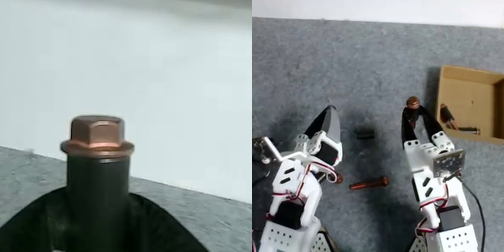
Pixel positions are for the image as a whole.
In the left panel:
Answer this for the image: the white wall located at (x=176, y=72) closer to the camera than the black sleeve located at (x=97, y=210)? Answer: No.
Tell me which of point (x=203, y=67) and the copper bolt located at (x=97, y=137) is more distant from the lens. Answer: Point (x=203, y=67).
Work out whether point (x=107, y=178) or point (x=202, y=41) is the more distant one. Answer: Point (x=202, y=41).
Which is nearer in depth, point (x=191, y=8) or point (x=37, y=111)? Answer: Point (x=191, y=8).
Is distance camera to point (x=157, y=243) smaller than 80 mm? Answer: No.
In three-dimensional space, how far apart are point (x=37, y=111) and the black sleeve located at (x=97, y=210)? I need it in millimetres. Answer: 420 mm.
